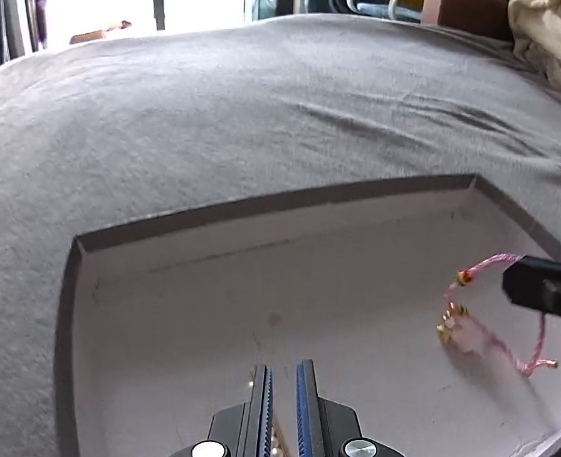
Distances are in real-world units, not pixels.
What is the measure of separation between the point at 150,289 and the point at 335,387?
116 mm

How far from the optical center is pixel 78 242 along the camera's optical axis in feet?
0.633

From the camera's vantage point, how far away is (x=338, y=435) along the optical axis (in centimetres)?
8.1

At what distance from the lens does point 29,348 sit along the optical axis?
0.564 feet

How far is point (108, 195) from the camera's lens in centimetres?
28.6

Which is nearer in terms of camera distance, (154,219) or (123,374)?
(123,374)

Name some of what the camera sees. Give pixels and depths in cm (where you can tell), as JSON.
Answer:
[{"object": "pink cord bracelet", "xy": [492, 319]}, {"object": "shallow grey tray", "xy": [78, 343], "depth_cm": 15.7}]

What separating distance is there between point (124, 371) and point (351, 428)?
127 mm

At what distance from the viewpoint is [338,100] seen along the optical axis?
0.474 metres

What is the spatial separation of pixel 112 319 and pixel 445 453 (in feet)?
0.597

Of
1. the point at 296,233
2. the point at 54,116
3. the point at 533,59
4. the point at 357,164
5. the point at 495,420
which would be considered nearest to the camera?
the point at 495,420

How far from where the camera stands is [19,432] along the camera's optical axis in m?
0.133

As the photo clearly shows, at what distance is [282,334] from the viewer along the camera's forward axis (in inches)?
7.58

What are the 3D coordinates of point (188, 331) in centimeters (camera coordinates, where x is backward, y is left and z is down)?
(-19.1, 4.8, 5.2)

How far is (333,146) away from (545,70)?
3.195 feet

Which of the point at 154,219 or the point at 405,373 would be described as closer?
the point at 405,373

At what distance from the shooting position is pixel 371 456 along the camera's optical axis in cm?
7.0

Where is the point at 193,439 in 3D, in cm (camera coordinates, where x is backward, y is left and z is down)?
(-14.3, 3.8, 8.8)
